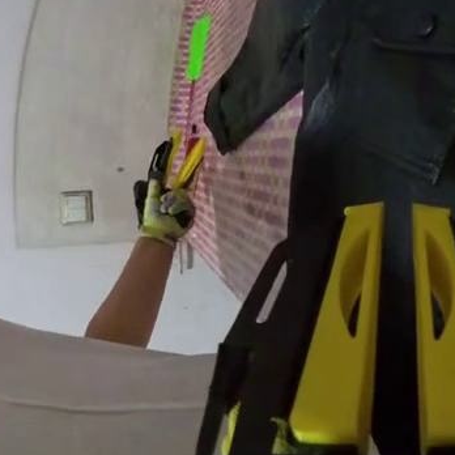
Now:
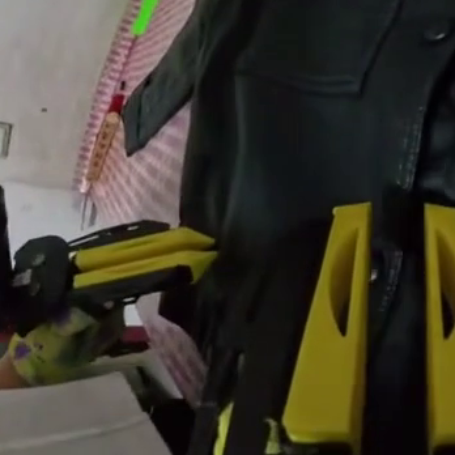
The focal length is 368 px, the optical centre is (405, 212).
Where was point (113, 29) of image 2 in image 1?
[168, 80]
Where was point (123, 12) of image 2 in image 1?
[173, 62]
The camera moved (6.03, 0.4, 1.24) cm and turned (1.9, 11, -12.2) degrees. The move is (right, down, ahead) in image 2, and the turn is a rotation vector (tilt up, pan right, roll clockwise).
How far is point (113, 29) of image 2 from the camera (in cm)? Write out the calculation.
Match in image 1: (168, 80)
Lens distortion: too large to triangulate
Estimated depth: about 74.6 cm
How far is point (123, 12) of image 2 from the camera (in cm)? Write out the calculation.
Match in image 1: (173, 62)
Lens distortion: too large to triangulate
Estimated depth: about 75.1 cm
